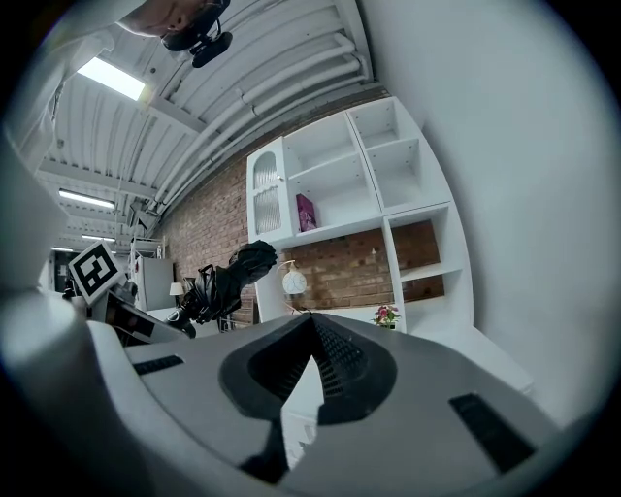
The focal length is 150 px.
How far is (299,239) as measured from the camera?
76.5 centimetres

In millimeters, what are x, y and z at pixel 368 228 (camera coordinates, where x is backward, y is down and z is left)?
(-752, -81, -286)

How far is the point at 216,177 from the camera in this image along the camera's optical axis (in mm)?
1596

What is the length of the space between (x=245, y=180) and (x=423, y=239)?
5.235ft

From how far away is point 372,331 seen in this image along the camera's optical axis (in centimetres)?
7.7

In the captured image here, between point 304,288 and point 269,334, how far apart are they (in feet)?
2.438

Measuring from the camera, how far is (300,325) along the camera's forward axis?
0.091 m

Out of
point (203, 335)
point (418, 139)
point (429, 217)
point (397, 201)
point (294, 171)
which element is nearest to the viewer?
point (418, 139)

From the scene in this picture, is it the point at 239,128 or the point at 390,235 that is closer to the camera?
the point at 390,235

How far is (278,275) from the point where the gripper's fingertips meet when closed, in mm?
907

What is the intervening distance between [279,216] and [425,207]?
657mm

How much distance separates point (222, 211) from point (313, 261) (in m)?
1.209

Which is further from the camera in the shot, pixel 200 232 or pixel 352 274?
pixel 200 232

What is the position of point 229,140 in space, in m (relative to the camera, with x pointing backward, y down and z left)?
(-1.295, -1.151, 0.943)

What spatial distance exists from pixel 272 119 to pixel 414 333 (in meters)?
1.936

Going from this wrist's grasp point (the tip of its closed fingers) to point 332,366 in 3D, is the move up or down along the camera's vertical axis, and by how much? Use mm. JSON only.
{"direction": "down", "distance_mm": 25}

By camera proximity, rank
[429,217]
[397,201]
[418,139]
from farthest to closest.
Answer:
1. [397,201]
2. [429,217]
3. [418,139]

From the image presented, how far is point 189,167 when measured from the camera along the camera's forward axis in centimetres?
145.2

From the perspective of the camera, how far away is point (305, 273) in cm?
100.9

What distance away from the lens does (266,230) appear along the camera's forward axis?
2.518 ft

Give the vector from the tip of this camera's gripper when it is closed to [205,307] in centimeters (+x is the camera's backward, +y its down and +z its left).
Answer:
(-9.0, 5.1, 17.2)

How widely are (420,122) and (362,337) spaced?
3.965 ft

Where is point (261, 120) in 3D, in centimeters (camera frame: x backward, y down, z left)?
(-114.5, -120.8, 52.0)

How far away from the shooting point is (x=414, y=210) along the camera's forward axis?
496mm

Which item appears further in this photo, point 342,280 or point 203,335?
point 203,335

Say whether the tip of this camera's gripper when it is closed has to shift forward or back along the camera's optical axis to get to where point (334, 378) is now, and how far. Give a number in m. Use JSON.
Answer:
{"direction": "back", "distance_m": 0.032}

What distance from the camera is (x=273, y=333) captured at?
7.6cm
